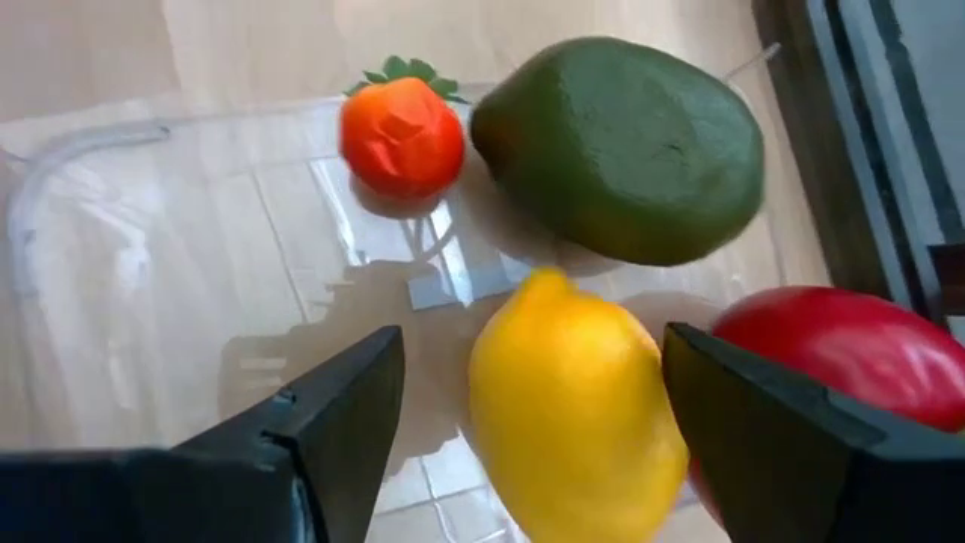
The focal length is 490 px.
1. If you tore the picture into two strips with a vertical tear separating the avocado from the tomato at pixel <401, 134>, which strip would the avocado be on, the right or left strip?
[1] right [2] left
[1]
2. Is the tomato at pixel <401, 134> the wrong answer to 'which is more to the left in this image, the tomato at pixel <401, 134> or the avocado?'
[1] yes [2] no
[2]
3. After applying np.flipud to the image, which would appear higher, the tomato at pixel <401, 134> or the lemon?
[1] the lemon [2] the tomato
[1]
